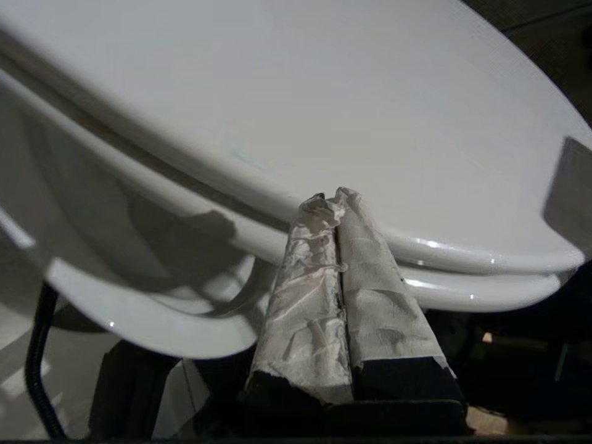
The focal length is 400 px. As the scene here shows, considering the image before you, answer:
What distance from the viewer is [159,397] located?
1.993 ft

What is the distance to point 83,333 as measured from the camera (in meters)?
0.739

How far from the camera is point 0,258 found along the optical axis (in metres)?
0.654

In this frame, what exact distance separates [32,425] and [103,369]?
136mm

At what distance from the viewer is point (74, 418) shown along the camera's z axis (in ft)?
2.349

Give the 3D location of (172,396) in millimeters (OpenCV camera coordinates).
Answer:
(-192, 274, 623)

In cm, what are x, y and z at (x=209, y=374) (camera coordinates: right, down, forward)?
(-14.3, 25.3, 66.5)

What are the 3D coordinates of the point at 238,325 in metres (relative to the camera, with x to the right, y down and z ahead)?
(-0.067, 0.121, 0.470)

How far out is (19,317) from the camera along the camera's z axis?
67.0cm

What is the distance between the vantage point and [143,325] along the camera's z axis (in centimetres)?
39.2

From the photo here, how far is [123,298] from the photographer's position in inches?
14.97

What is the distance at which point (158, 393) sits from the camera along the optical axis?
1.988 ft

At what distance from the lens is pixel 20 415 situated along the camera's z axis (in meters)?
0.668
